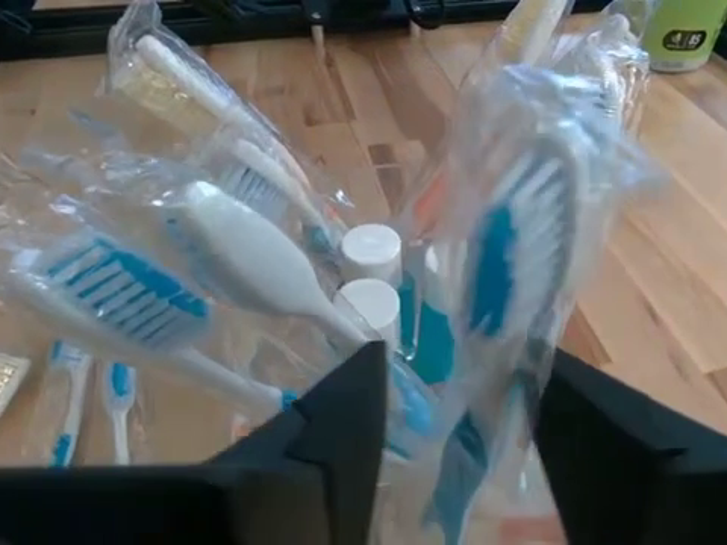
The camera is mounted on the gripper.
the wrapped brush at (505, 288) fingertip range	0.028m.
